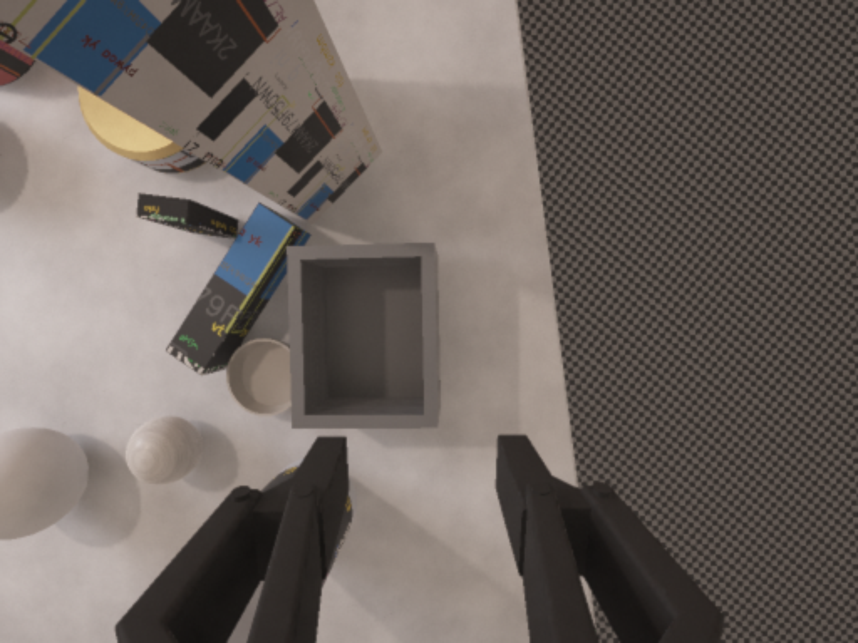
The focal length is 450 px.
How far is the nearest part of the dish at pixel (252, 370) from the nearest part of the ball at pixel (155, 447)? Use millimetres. 33
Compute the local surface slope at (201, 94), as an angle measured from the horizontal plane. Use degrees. 90
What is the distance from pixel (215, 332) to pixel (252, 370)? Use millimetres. 40
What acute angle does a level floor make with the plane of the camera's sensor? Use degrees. 3
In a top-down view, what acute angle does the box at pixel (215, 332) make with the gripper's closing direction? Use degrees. 56
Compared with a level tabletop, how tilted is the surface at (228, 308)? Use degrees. 1
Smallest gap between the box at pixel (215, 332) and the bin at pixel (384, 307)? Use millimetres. 12
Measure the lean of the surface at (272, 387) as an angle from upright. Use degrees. 90
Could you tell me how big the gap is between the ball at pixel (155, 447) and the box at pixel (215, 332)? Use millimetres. 36
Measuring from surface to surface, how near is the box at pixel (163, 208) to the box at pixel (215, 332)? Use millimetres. 14
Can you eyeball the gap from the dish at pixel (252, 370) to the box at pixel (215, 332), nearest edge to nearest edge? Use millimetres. 5
